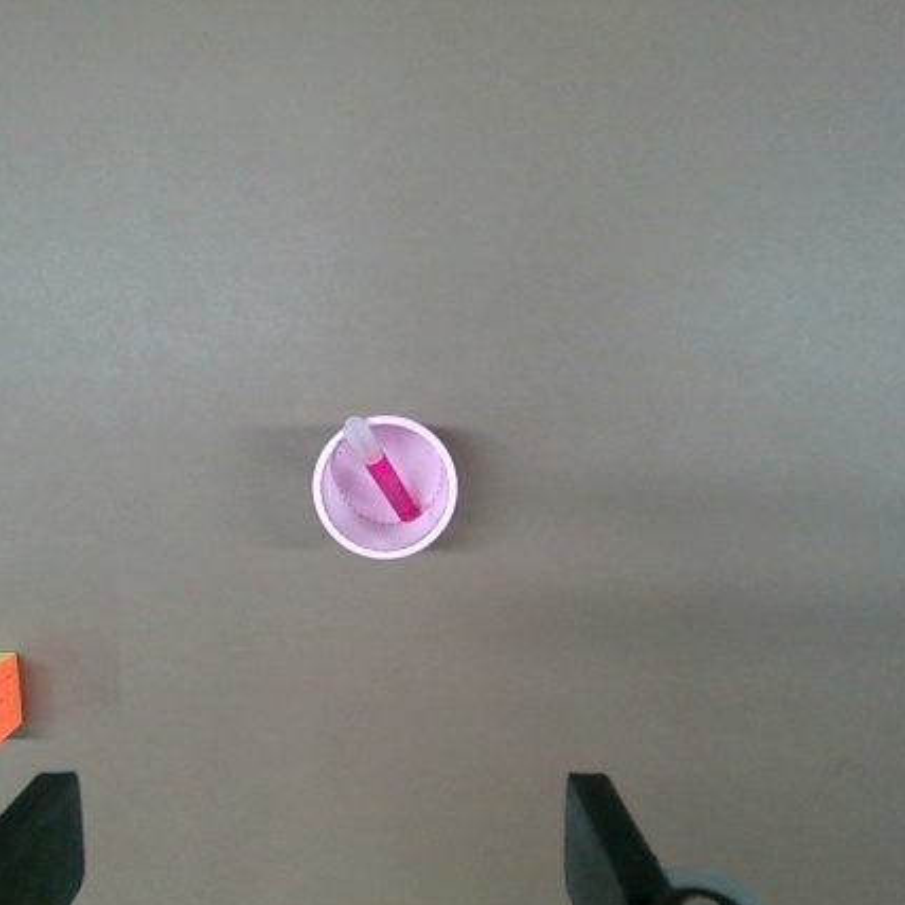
- In the end effector frame, what up/down move lines me up with the pink cup at pixel x=355, y=507?
- 2.9 cm up in the wrist view.
- how far till the fingertips are even with the pink cup at pixel x=355, y=507
- 44.8 cm along the approach axis.
- If the gripper moves 72 cm in the direction it points, is it still short of the pink marker at pixel x=359, y=433, or not? (Y/N)
- N
